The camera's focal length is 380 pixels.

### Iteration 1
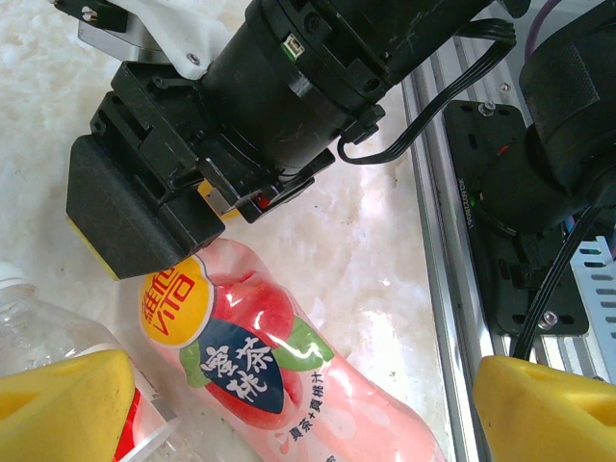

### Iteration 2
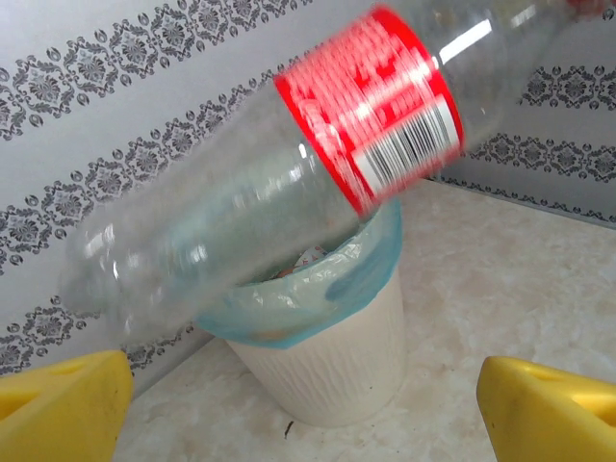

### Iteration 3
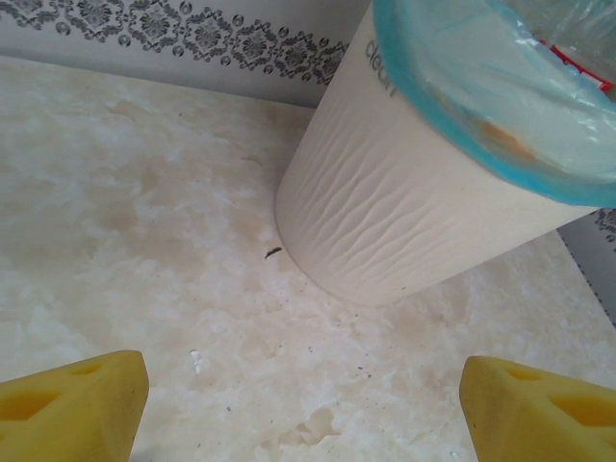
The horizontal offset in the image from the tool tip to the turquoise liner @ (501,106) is 4.0 inches to the right.
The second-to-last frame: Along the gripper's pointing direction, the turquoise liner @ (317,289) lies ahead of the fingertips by 7.9 inches.
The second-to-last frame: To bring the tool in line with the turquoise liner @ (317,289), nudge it right.
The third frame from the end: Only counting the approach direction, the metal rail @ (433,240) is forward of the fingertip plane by 7.0 inches.
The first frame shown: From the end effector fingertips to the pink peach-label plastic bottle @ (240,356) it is 3.0 inches.
